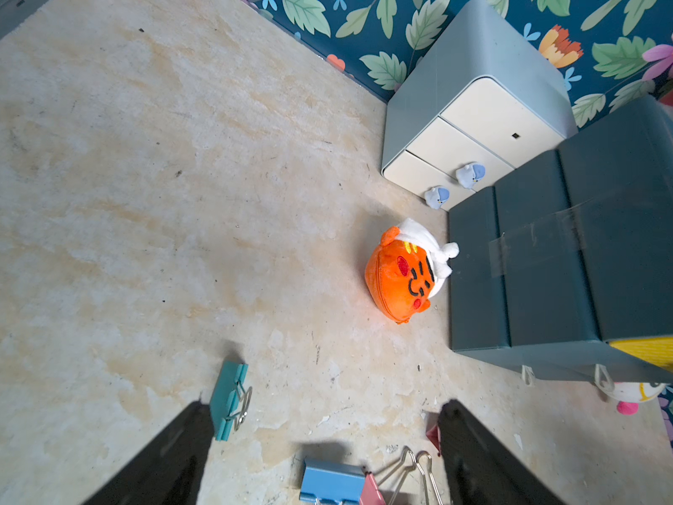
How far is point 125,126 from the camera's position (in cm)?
26.5

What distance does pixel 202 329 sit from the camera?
23.9 cm

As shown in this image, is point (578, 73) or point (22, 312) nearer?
point (22, 312)

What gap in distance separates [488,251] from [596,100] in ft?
1.02

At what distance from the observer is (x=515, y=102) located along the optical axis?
28.4 centimetres

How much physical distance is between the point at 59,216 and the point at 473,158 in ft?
1.37

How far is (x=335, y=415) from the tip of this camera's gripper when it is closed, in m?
0.20

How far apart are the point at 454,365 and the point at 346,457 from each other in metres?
0.17

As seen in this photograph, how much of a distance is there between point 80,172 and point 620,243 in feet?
1.50

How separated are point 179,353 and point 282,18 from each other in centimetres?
43.6

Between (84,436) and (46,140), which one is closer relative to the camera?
(84,436)

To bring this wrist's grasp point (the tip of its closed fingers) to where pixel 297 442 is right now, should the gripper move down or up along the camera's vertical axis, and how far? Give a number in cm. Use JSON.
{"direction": "down", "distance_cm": 10.5}

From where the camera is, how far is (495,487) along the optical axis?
6.1cm

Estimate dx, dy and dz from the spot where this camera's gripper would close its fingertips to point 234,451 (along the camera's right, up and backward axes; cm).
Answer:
(-8.0, -9.8, -12.7)

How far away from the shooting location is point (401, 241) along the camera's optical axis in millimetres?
302

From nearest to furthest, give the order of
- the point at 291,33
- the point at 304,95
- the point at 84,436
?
1. the point at 84,436
2. the point at 304,95
3. the point at 291,33

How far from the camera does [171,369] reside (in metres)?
0.22

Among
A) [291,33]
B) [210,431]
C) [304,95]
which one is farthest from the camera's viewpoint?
[291,33]

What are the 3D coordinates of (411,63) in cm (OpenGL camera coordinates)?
(11.4, 27.1, -43.6)

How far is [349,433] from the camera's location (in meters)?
0.27

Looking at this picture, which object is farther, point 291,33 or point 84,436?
point 291,33

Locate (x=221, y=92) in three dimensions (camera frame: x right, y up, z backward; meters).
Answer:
(-0.135, 0.174, -0.328)

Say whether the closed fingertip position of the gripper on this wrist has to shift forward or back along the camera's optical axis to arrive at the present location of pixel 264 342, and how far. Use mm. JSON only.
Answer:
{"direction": "forward", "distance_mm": 165}

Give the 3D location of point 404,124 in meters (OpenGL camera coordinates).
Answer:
(0.091, 0.162, -0.384)

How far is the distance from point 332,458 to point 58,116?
1.226 feet

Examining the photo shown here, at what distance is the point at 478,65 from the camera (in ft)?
0.91

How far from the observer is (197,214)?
269mm
